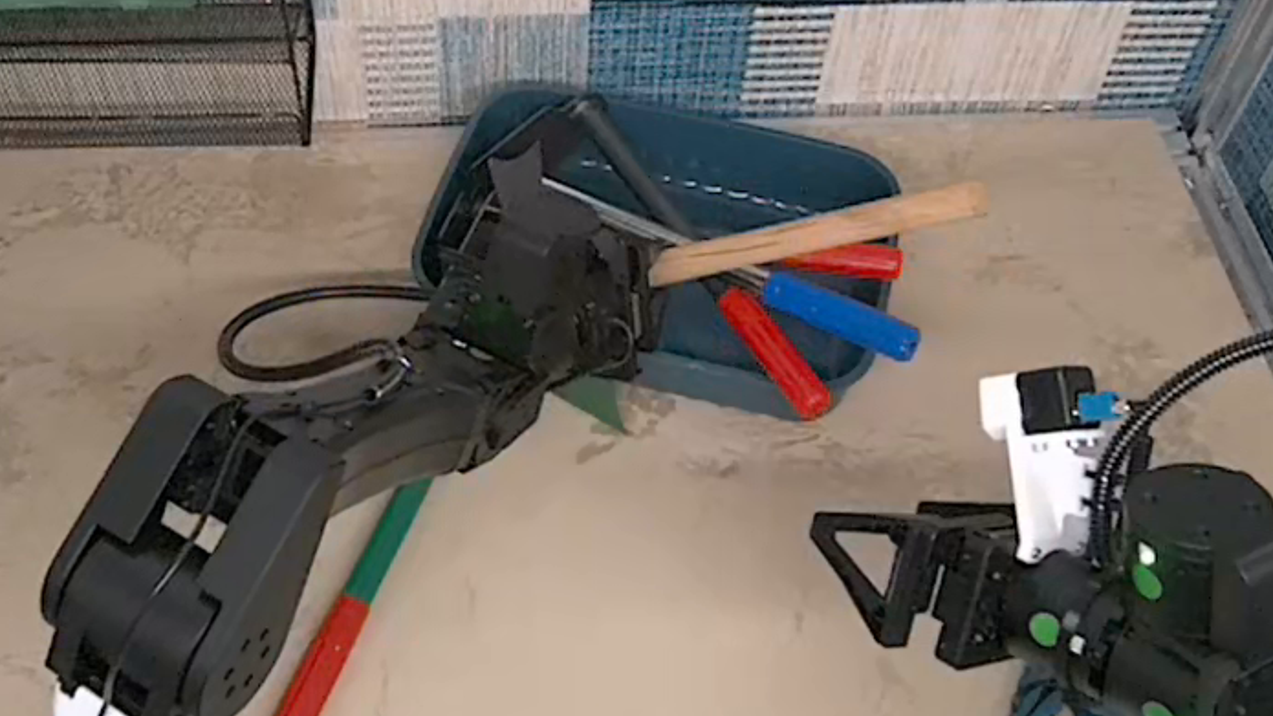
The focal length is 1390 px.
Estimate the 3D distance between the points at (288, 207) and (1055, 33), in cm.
68.4
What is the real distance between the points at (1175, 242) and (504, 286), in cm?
65.6
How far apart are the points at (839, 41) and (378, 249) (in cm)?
44.3
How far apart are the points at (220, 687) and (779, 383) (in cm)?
49.6
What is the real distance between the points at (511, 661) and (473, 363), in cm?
24.2
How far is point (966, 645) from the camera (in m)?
0.66
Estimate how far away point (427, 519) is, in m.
0.99
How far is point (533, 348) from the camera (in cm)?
81.5
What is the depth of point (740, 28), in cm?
120.4
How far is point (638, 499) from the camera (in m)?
1.02
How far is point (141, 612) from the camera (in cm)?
57.9
